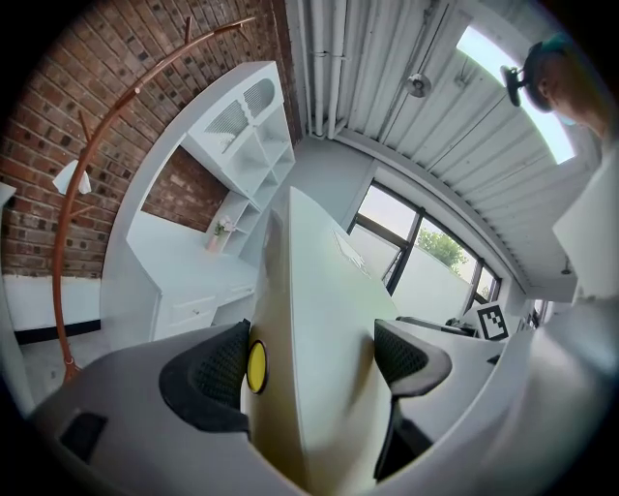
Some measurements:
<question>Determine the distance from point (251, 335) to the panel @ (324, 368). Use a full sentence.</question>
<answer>From point (251, 335) to the panel @ (324, 368) it is 5.4 cm.</answer>
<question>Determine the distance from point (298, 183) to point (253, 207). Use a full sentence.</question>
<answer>From point (298, 183) to point (253, 207) it is 72.5 cm.</answer>
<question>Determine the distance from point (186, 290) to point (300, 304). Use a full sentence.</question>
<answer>From point (186, 290) to point (300, 304) it is 62.8 cm.</answer>
